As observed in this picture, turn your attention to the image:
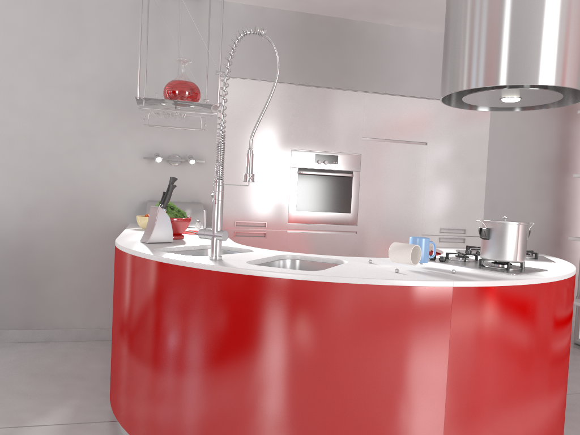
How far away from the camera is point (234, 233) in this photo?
155 inches

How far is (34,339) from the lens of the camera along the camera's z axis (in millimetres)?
3613

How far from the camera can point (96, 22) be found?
11.9 ft

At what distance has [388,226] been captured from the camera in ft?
14.0

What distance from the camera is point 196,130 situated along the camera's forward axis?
383cm

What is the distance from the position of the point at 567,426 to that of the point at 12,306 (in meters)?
3.60

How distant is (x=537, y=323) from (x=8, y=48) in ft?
12.0

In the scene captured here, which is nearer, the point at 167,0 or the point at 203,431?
the point at 203,431

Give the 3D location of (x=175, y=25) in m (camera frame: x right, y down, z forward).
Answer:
(-0.86, -1.44, 3.75)

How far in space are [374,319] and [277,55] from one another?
1.08 m

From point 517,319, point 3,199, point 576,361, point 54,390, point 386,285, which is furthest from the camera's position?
point 576,361

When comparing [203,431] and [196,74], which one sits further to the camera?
[196,74]

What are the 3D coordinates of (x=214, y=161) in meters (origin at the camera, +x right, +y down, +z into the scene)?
(-0.58, -0.44, 3.88)

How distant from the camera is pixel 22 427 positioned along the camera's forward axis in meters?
2.34

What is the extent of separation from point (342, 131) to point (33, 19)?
7.91ft

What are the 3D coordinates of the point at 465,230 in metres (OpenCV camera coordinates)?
(1.56, 0.12, 4.45)

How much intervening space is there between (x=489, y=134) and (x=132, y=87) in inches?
119

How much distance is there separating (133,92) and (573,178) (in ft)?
13.0

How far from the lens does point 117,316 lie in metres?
2.30

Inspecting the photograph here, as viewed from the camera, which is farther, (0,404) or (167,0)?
(167,0)

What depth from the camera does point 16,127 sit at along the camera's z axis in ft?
11.6

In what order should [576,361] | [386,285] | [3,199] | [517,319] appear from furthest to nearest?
[576,361] > [3,199] > [517,319] > [386,285]

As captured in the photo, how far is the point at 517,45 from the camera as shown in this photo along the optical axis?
2082 mm
